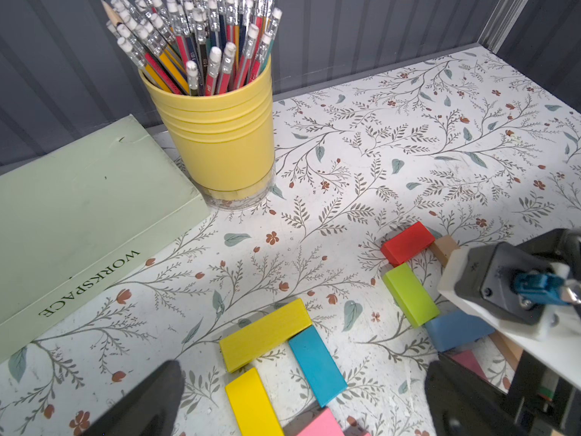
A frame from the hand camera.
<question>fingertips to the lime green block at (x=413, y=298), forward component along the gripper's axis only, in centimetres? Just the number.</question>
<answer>15.0</answer>
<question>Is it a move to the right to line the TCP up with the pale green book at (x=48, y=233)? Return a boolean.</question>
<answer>false</answer>
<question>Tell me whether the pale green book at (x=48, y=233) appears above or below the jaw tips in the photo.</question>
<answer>above</answer>
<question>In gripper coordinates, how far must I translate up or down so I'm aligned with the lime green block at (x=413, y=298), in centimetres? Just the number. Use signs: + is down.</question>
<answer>10.1</answer>
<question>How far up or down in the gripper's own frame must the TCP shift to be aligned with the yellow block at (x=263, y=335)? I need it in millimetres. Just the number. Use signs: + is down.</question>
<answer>115</answer>
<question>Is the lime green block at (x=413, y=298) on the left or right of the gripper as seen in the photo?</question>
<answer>right</answer>
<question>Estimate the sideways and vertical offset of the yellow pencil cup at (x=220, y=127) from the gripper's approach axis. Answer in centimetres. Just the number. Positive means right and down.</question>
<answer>-7.2, -5.9</answer>
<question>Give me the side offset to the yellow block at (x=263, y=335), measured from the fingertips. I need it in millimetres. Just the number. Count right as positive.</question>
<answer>-38</answer>
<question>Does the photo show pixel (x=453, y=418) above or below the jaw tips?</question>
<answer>below</answer>
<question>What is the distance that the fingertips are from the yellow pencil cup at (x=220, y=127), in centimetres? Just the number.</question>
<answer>20.0</answer>
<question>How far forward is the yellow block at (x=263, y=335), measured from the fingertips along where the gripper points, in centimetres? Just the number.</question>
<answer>11.7</answer>
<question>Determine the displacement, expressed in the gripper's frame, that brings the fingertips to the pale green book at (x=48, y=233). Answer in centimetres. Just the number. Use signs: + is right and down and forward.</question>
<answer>-26.6, 3.9, 17.3</answer>
